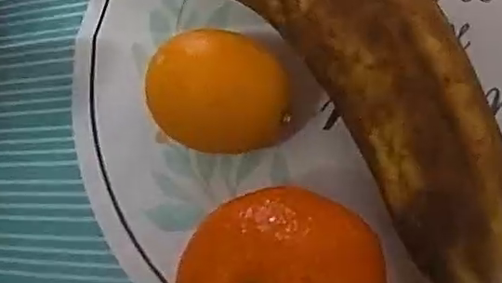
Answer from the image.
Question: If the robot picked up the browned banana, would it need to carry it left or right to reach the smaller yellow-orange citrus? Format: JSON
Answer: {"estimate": "left"}

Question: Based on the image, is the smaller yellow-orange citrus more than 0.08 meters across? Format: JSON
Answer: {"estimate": false}

